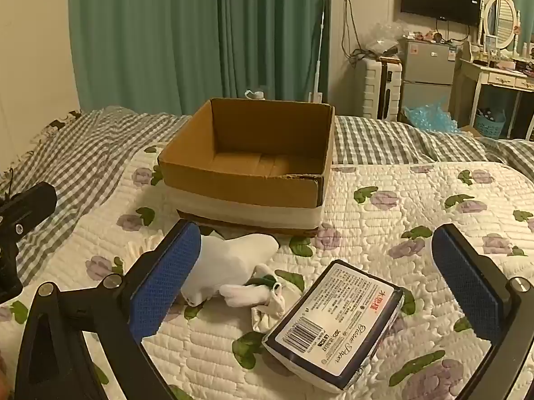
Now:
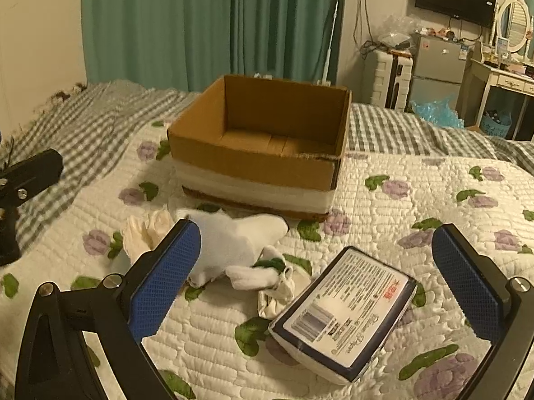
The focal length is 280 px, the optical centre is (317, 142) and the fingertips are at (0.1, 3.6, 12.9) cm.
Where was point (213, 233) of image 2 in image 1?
[207, 254]
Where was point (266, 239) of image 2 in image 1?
[257, 257]
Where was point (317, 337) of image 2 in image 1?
[308, 348]
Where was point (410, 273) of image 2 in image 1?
[398, 283]
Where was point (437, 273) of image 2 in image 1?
[427, 280]
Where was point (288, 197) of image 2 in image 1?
[277, 216]
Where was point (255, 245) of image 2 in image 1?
[248, 264]
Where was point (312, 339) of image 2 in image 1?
[303, 351]
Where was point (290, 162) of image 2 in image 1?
[276, 182]
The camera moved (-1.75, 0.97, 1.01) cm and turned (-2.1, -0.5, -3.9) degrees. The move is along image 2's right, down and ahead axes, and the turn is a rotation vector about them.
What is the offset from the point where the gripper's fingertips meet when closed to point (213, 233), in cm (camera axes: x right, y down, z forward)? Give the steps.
Same point in image 1: (207, 254)
Lens distortion: too large to triangulate
Estimated depth ≈ 24.4 cm
Right of the camera ≈ -9.9 cm
Down from the camera ≈ 8.7 cm
Offset = (right, down, depth) − fingertips = (-9.9, 8.7, 24.4) − (0.1, 3.6, 12.9) = (-10.0, 5.1, 11.5) cm
Between the fingers? no
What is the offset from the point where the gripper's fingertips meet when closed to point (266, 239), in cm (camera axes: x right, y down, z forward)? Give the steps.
Same point in image 1: (257, 257)
Lens distortion: too large to triangulate
Estimated depth ≈ 28.4 cm
Right of the camera ≈ -5.5 cm
Down from the camera ≈ 10.4 cm
Offset = (right, down, depth) − fingertips = (-5.5, 10.4, 28.4) − (0.1, 3.6, 12.9) = (-5.6, 6.8, 15.5) cm
Between the fingers? no
